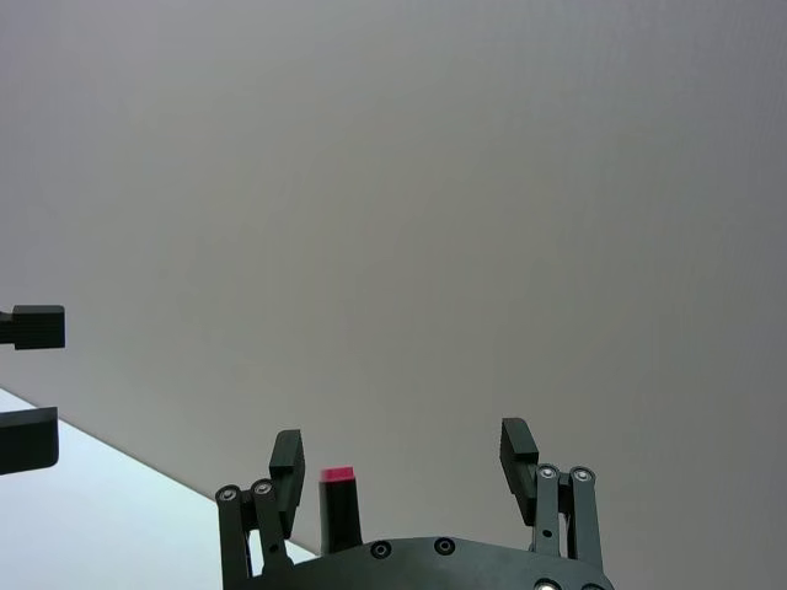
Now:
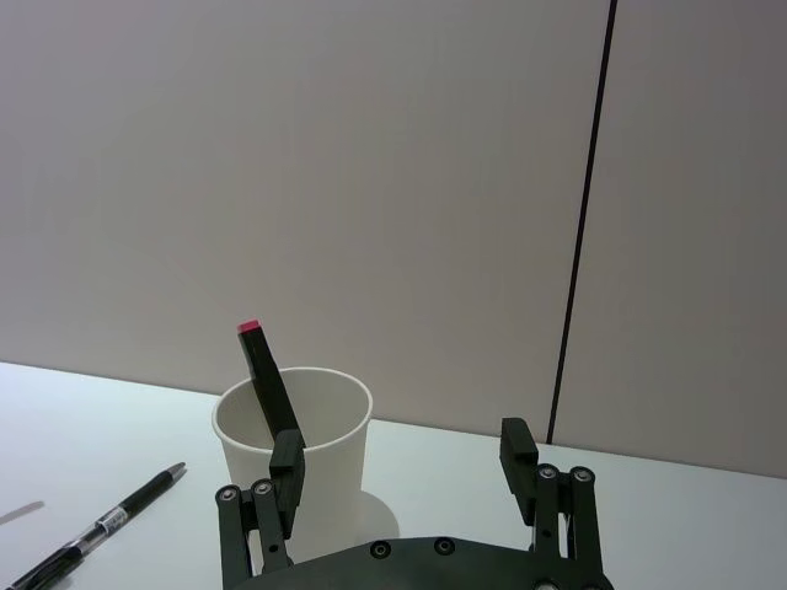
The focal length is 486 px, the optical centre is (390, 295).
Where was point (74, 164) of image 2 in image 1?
[198, 221]
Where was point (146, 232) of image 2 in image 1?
[247, 310]
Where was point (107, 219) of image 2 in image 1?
[211, 286]
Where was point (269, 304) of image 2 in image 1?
[364, 430]
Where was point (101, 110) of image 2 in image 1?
[242, 170]
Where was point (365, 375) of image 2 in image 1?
hidden
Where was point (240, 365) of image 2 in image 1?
[306, 498]
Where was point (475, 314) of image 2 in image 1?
[656, 524]
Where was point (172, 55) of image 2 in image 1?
[333, 124]
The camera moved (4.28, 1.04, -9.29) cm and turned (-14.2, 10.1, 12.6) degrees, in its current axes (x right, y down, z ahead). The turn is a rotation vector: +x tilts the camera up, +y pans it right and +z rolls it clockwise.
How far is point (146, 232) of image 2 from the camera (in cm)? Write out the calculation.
In image 1: (247, 310)
Lens distortion: small
Corrected for the turn = (247, 310) rotated by (14.2, -10.1, -12.6) degrees = (139, 229)
Shift in x = 139 - 146 = -7 px, too small to triangulate
Depth by eye ~ 44.4 cm
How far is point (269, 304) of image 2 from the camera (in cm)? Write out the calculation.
In image 1: (364, 430)
Lens distortion: small
Corrected for the turn = (364, 430) rotated by (14.2, -10.1, -12.6) degrees = (296, 320)
Shift in x = 296 - 269 = 27 px
Pixels from centre = 296 - 390 = -94 px
Depth = (focal length * move right - pixels from centre * move ahead) / shift = (486 * 4.28 - (-94) * (-9.29)) / 27 = (2080.08 - 873.26) / 27 = 1206.82 / 27 = 44.7 cm
